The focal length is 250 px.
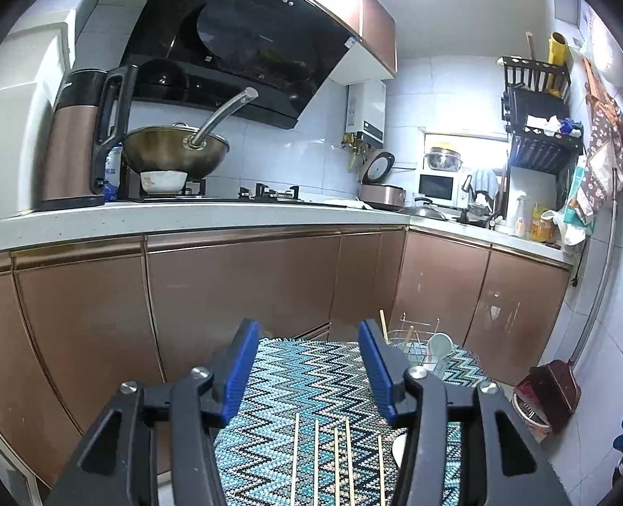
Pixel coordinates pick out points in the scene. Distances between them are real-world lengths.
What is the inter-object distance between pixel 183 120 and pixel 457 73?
189.7cm

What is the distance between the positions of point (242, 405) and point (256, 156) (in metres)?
1.058

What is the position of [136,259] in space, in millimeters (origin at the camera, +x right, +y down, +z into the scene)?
(-293, 9, 346)

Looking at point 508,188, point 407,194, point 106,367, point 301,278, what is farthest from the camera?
point 407,194

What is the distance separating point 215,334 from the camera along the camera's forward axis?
507 mm

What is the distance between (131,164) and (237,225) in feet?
1.223

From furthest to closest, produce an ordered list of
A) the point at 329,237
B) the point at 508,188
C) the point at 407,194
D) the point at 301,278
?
the point at 407,194 > the point at 508,188 > the point at 329,237 > the point at 301,278

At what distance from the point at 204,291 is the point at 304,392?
28.3 centimetres

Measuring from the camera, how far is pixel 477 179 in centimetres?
118.7

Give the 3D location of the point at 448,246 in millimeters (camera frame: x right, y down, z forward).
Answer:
(663, -32, 1087)

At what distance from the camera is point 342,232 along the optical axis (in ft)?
2.575

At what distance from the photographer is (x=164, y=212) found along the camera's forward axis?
366 millimetres

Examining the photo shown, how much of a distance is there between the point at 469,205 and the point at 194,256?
159.4cm

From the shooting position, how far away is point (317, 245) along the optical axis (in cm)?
70.3

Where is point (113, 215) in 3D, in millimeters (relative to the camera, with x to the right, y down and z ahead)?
(-308, -60, 298)

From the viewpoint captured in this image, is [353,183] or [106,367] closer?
[106,367]

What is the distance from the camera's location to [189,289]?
0.439 m

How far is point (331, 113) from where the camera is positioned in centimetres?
143.5

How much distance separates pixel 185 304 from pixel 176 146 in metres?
0.363

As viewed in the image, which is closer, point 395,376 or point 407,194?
point 395,376

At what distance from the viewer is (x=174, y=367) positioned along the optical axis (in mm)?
435

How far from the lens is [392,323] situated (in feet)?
4.362

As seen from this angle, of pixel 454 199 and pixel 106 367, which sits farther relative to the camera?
pixel 454 199
